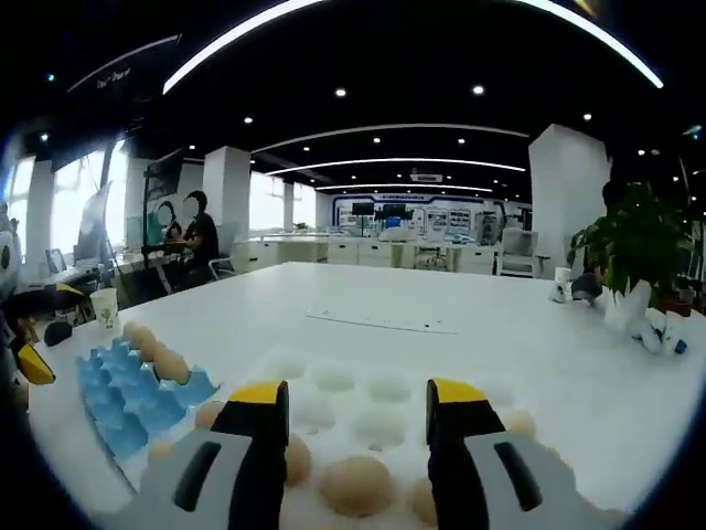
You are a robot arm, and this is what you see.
[request] the camera and the white tray located at x=342, y=392 less than 0.1 metres apart?
[reply] no
[request] How far is the white tray located at x=342, y=392 away from point x=387, y=297 (meters)? Use a full sentence.
[reply] The Euclidean distance from the white tray located at x=342, y=392 to point x=387, y=297 measures 0.40 metres.
[request] Distance of point x=393, y=262 from the lens (meters)? Use a full sentence.
[reply] The camera sees point x=393, y=262 at a depth of 2.79 metres.
[request] What's the distance to point x=441, y=207 from the camera position (meters)? Use a full sentence.
[reply] Measured from the camera, point x=441, y=207 is 6.13 metres away.
[request] How much is the distance from point x=441, y=207 to point x=307, y=163 (meters)? Use a full sentence.
[reply] Point x=441, y=207 and point x=307, y=163 are 3.89 metres apart.
[request] Are the camera and point x=376, y=169 separated by more than 2 metres?
[reply] yes
